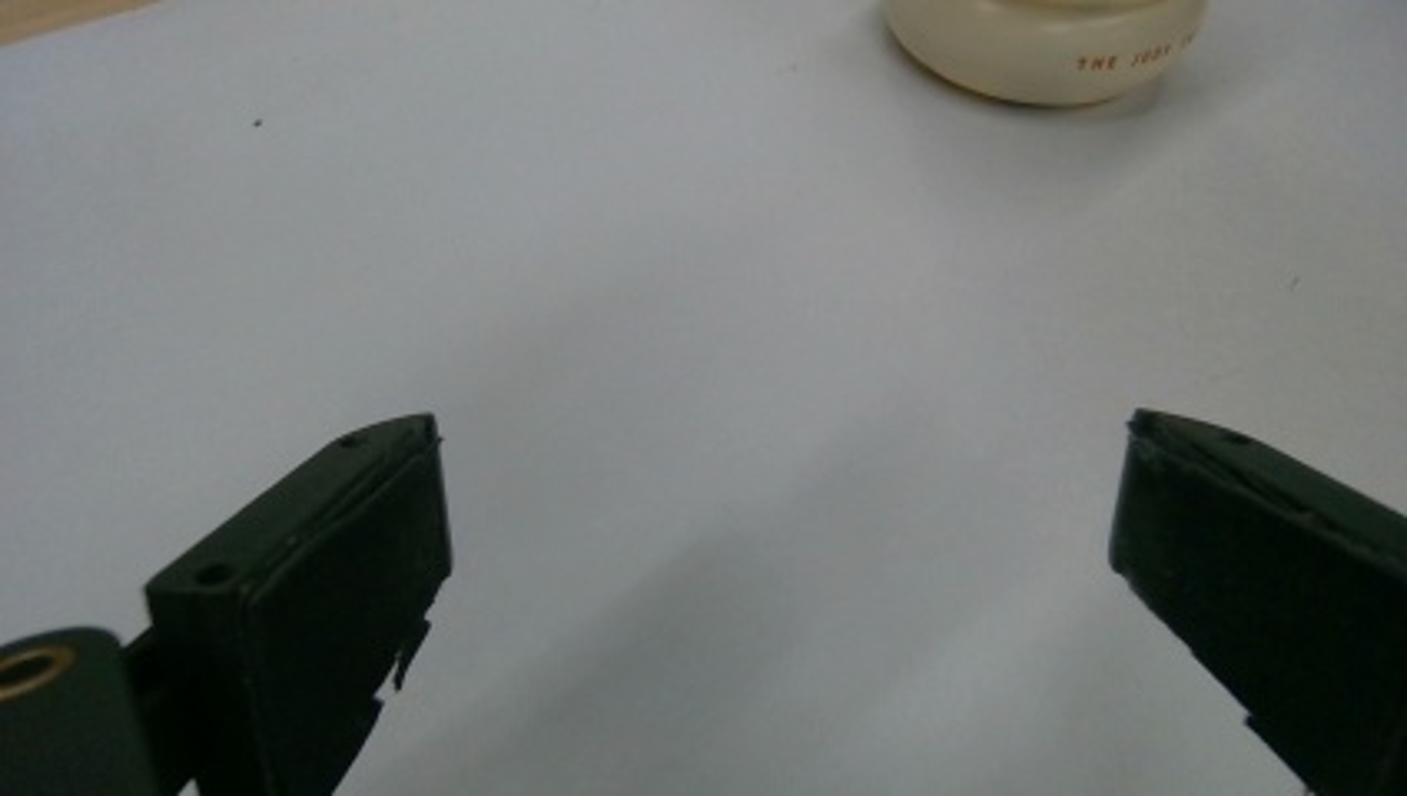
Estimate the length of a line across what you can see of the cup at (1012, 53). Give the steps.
Physical size ≈ 7.9 cm
Edges: (910, 53), (1179, 53)
Size in the image = 1179 − 910 = 269 px
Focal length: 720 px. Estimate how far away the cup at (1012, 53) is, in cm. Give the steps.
Depth = focal length × physical size / size in the image = 720 × 7.9 / 269 = 21.1 cm
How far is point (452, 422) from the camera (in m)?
0.169
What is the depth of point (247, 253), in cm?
19.9
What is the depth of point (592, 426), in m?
0.168
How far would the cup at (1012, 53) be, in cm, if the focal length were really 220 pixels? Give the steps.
Depth = focal length × physical size / size in the image = 220 × 7.9 / 269 = 6.5 cm
